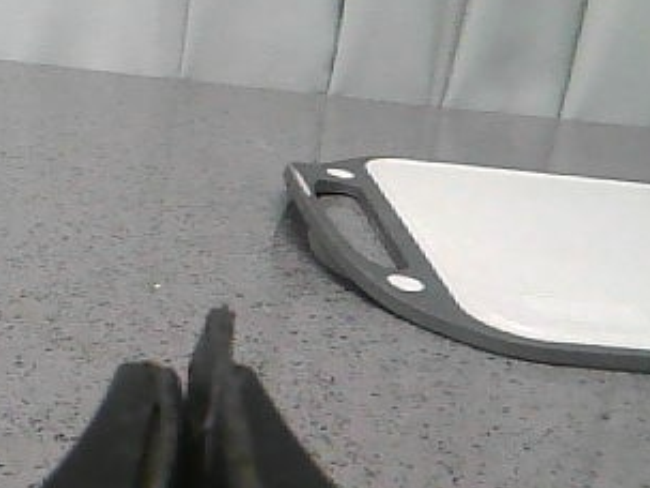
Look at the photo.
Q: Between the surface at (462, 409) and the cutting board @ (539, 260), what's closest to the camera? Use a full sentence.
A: Between the surface at (462, 409) and the cutting board @ (539, 260), the lens is nearest to the surface at (462, 409).
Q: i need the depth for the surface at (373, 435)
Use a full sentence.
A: The surface at (373, 435) appears at a camera distance of 0.339 m.
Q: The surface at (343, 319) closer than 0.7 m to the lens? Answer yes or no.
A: yes
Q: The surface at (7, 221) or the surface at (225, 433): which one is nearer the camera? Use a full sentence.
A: Comparing the surface at (7, 221) and the surface at (225, 433), the smaller distance from the camera belongs to the surface at (225, 433).
